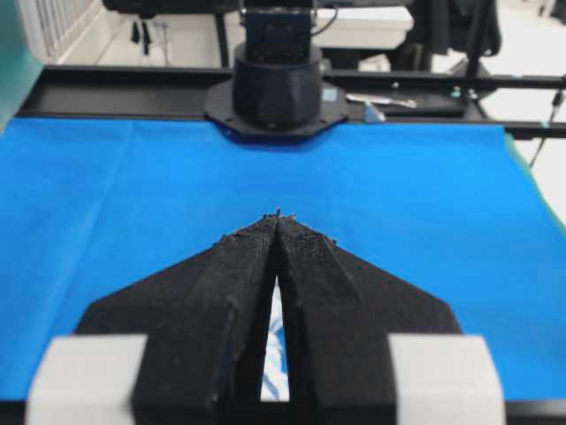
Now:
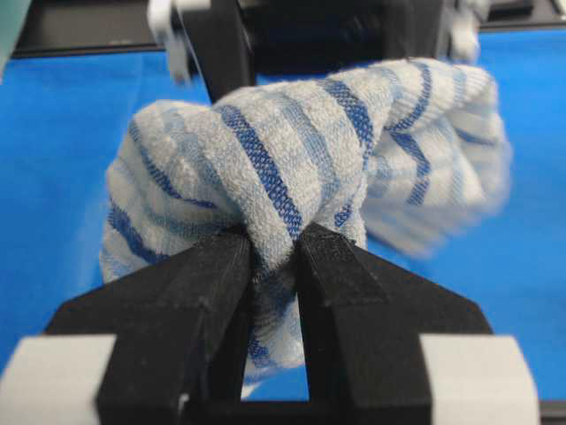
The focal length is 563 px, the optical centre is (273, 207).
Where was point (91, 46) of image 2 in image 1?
[88, 113]
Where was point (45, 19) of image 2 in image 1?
[47, 94]
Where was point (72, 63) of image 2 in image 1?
[69, 124]
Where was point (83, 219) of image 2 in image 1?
[69, 240]
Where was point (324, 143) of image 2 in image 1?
out of view
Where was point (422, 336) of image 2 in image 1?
on the gripper
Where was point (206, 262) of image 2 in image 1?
on the gripper
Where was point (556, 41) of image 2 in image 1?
[483, 131]
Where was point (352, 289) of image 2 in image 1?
on the gripper
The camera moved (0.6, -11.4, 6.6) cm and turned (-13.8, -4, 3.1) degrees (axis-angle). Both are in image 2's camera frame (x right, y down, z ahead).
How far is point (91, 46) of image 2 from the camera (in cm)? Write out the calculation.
In image 1: (88, 113)
Lens distortion: small
Corrected for the turn = (88, 113) rotated by (13.8, 4, -3.1) degrees = (111, -21)
Parallax in y = -21 - 46 = -67 px
Pixels from centre = -21 - 207 = -228 px
Depth = (focal length × move down - pixels from centre × move ahead) / parallax = (563 × (-11.4) - (-228) × 6.6) / (-67) = (-6418.2 - (-1504.8)) / (-67) = -4913.4 / (-67) = 73.3 cm
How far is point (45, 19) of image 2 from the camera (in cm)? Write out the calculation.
In image 1: (47, 94)
Lens distortion: small
Corrected for the turn = (47, 94) rotated by (13.8, 4, -3.1) degrees = (66, -39)
Parallax in y = -39 - 19 = -58 px
Pixels from centre = -39 - 207 = -246 px
Depth = (focal length × move down - pixels from centre × move ahead) / parallax = (563 × (-11.4) - (-246) × 6.6) / (-58) = (-6418.2 - (-1623.6)) / (-58) = -4794.6 / (-58) = 82.7 cm
